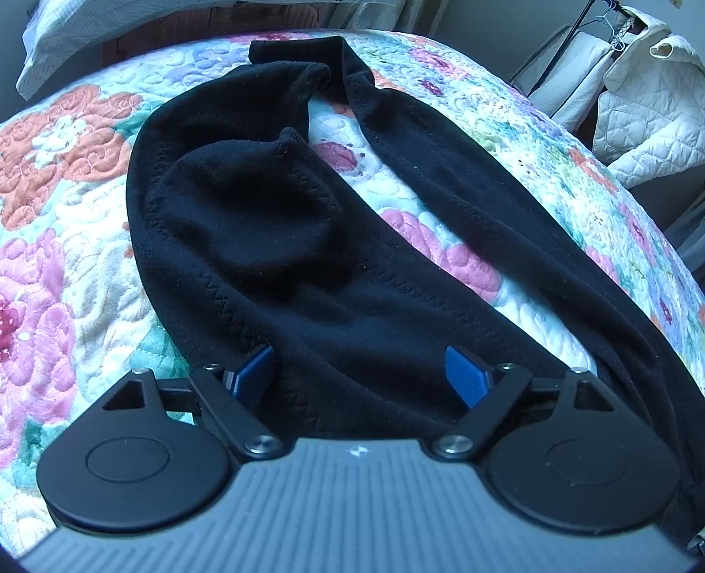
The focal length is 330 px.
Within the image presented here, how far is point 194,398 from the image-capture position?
0.083m

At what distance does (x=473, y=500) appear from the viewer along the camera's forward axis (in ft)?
0.147

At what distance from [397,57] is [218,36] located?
0.334 metres

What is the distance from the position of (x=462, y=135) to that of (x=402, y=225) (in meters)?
0.180

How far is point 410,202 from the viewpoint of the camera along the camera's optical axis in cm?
26.4

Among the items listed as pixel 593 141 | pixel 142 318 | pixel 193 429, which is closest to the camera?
pixel 193 429

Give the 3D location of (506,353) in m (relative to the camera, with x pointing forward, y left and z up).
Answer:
(0.182, -0.092, -0.049)

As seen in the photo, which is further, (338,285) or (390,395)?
(338,285)

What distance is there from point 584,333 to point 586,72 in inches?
39.37

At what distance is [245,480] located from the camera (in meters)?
0.050

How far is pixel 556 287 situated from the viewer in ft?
0.797

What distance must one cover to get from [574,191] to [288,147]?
50.3 cm

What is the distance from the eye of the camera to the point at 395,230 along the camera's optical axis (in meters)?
0.241

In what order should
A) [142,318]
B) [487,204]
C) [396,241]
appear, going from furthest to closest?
1. [487,204]
2. [396,241]
3. [142,318]

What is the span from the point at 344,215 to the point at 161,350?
132 millimetres

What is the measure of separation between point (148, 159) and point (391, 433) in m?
0.236

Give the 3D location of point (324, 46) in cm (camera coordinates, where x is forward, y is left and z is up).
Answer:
(27.8, 3.2, 23.3)

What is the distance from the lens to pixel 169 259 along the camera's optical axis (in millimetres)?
154

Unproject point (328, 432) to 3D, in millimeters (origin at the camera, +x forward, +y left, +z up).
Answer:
(135, 12, -71)

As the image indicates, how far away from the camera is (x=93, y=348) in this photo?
0.422ft

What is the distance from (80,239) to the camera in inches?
6.08

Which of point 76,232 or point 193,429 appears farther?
point 76,232
